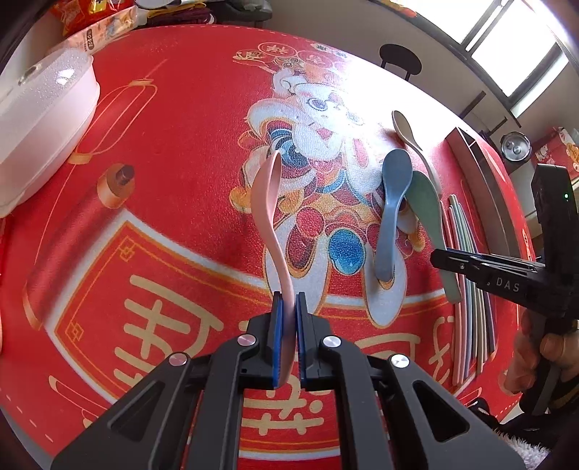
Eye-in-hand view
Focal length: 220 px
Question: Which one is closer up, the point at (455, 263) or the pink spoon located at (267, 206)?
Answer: the pink spoon located at (267, 206)

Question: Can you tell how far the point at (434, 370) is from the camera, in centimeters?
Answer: 15.7 centimeters

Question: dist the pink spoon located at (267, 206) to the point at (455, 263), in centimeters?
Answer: 16.9 centimeters

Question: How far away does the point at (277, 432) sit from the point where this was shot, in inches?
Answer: 4.4 inches

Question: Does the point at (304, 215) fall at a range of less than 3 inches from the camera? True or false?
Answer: false

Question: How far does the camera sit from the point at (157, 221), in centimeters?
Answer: 14.6 centimeters

